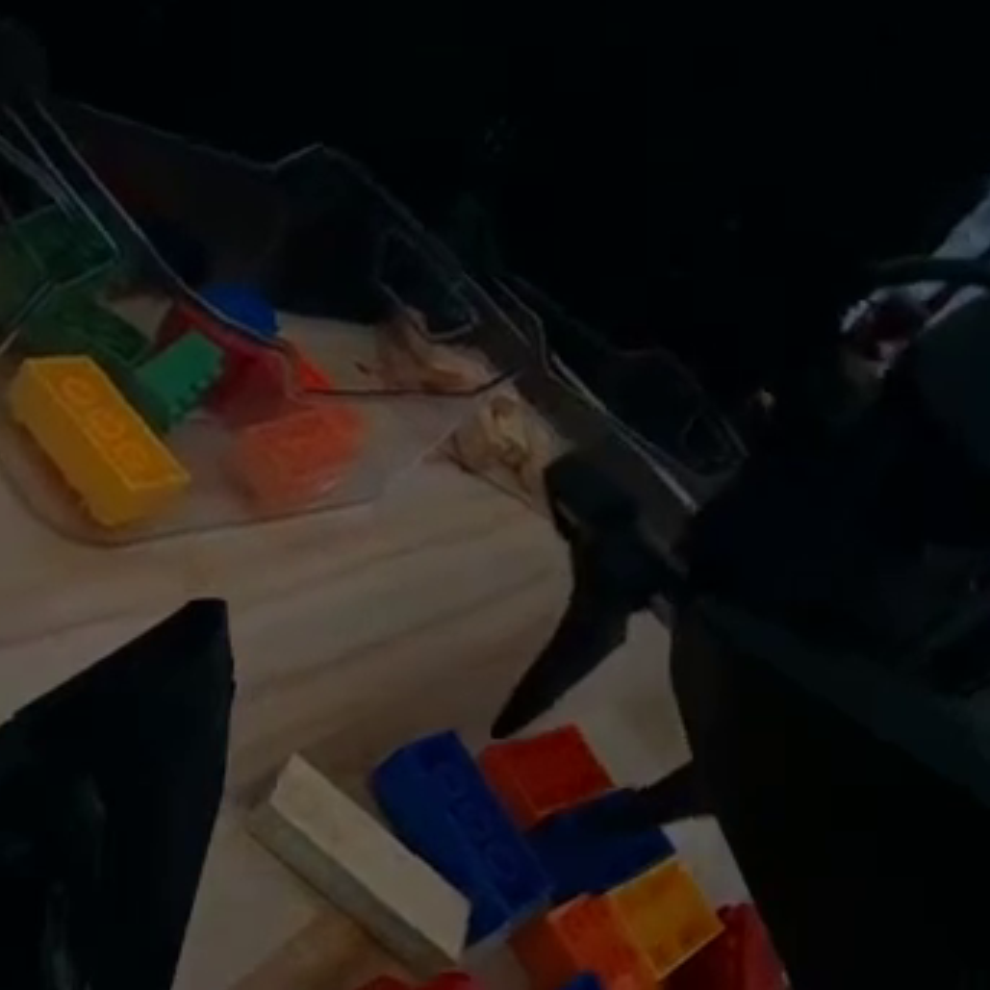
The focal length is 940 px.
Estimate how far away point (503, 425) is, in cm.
66.4
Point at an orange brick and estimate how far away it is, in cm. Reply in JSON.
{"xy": [546, 774], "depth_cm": 36.8}
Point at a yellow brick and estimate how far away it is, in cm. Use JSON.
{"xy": [122, 471], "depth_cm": 33.5}
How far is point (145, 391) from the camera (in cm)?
36.4
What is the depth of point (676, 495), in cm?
72.6
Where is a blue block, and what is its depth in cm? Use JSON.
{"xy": [443, 809], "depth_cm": 32.7}
